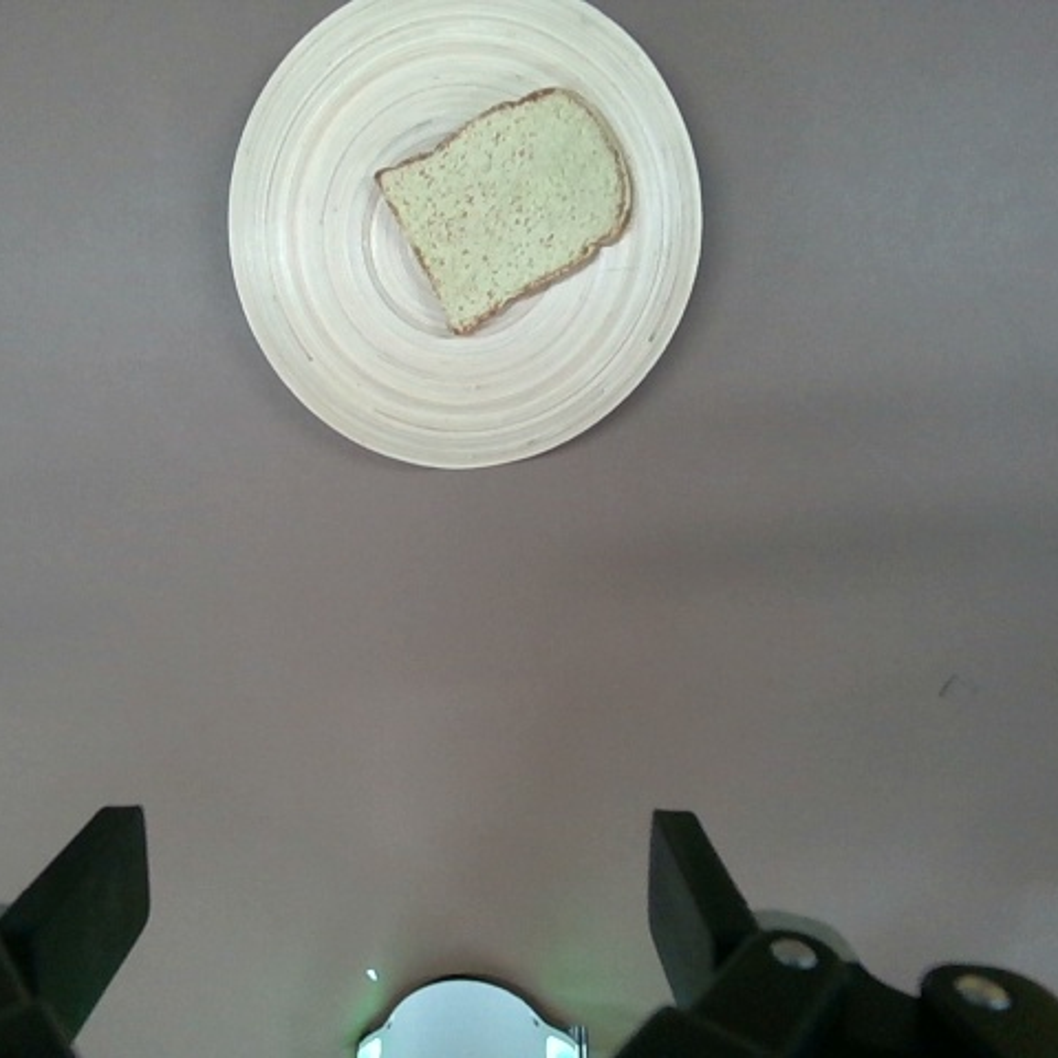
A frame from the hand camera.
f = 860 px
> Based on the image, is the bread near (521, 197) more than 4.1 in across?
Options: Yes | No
Yes
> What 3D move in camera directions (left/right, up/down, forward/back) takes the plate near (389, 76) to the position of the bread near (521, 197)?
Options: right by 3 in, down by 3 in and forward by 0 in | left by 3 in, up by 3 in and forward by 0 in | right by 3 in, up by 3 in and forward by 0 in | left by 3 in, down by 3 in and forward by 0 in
right by 3 in, down by 3 in and forward by 0 in
